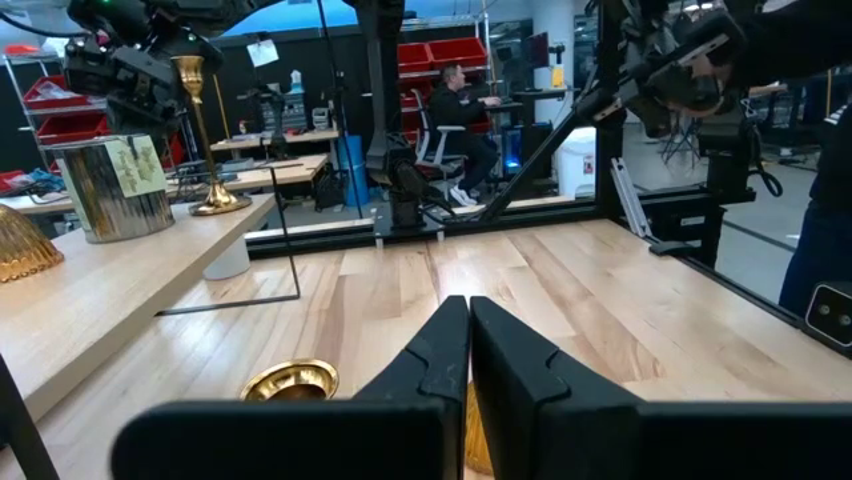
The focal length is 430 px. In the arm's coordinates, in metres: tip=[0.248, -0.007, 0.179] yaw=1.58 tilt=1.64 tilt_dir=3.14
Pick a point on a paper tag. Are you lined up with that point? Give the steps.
Paper tag: at (140, 174)
Going straight down, the gripper lands: below the image
Gap right in the image ≈ -0.278 m
Gap up in the image ≈ 0.300 m
Image right, in the arm's axes = (cos(yaw), sin(yaw)) = (cos(1.58), sin(1.58)) = (-0.009, 1.000)
Image up, in the arm's axes = (-sin(yaw), cos(yaw)) = (-1.000, -0.009)
Move = gap right * image right + gap up * image up = -0.278 * (-0.009, 1.000) + 0.300 * (-1.000, -0.009) = (-0.297, -0.281) m
Target = tip + move = (0.248, -0.007) + (-0.297, -0.281) = (-0.049, -0.288) m
Distance to move = sqrt((-0.297)^2 + (-0.281)^2) = 0.409 m
Lined up (within 0.02 m)? 0.409 >= 0.02, so no
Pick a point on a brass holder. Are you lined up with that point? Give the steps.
Brass holder: at (222, 202)
Going straight down, the gripper lands: below the image
Gap right in the image ≈ -0.242 m
Gap up in the image ≈ 0.371 m
Image right, in the arm's axes = (cos(yaw), sin(yaw)) = (cos(1.58), sin(1.58)) = (-0.009, 1.000)
Image up, in the arm's axes = (-sin(yaw), cos(yaw)) = (-1.000, -0.009)
Move = gap right * image right + gap up * image up = -0.242 * (-0.009, 1.000) + 0.371 * (-1.000, -0.009) = (-0.369, -0.245) m
Target = tip + move = (0.248, -0.007) + (-0.369, -0.245) = (-0.121, -0.252) m
Distance to move = sqrt((-0.369)^2 + (-0.245)^2) = 0.443 m
Lined up (within 0.02 m)? 0.443 >= 0.02, so no
